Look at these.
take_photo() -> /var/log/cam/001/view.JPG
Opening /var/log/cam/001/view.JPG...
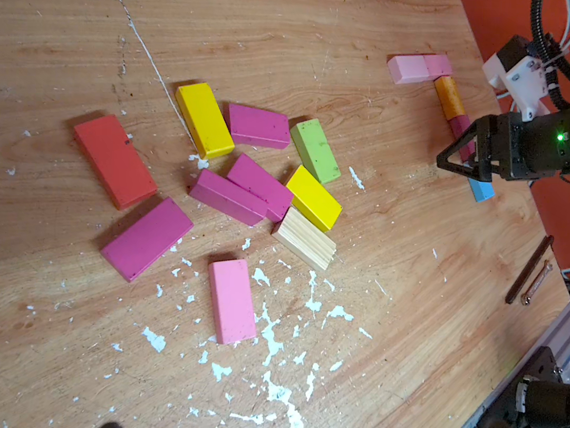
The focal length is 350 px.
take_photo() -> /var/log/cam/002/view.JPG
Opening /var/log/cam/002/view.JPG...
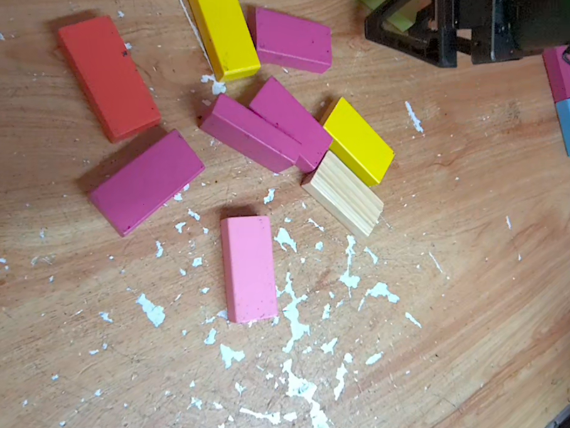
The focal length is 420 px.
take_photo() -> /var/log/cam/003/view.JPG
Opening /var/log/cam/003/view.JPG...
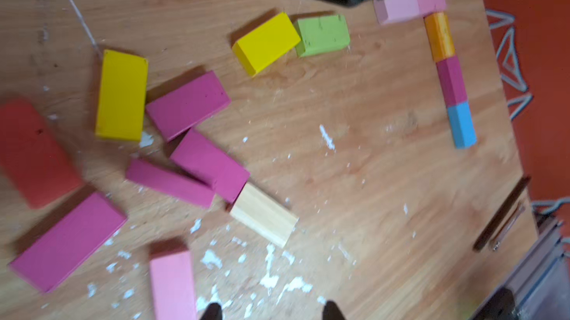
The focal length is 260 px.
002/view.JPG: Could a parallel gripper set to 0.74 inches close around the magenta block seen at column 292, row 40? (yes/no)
No.
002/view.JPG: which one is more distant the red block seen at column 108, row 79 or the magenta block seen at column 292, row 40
The magenta block.
